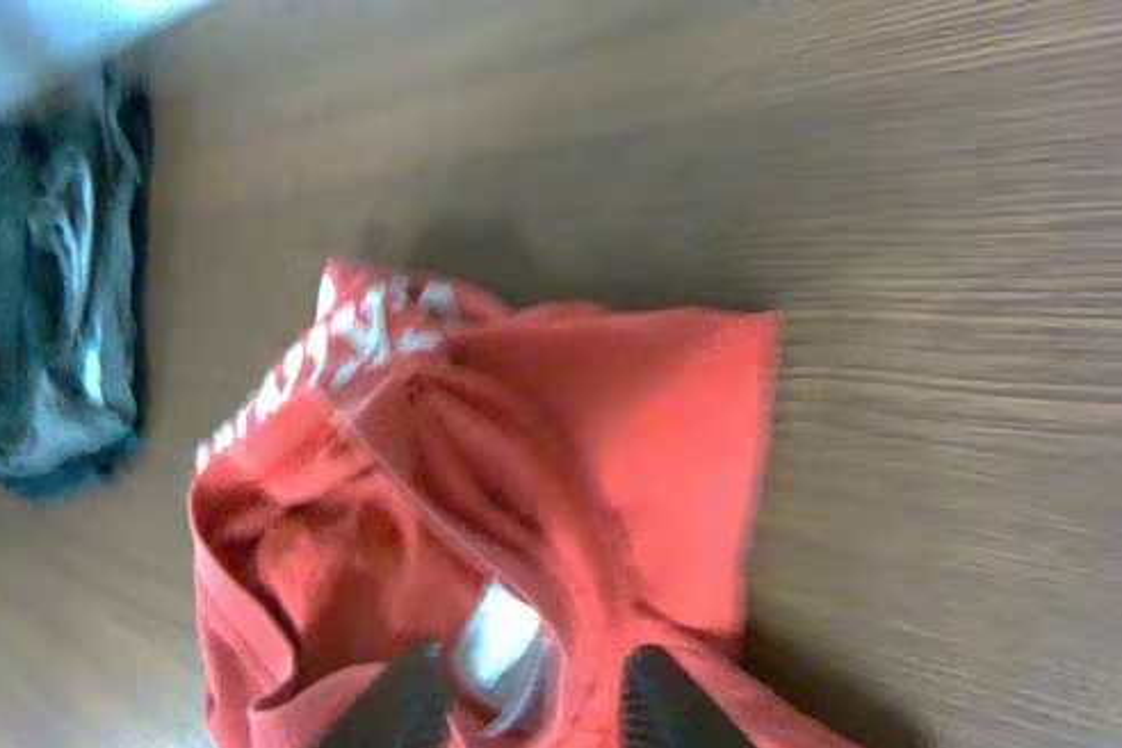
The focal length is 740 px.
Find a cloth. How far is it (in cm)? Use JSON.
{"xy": [14, 329], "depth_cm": 47.0}
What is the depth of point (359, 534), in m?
0.270
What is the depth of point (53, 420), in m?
0.468
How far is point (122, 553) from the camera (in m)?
0.498
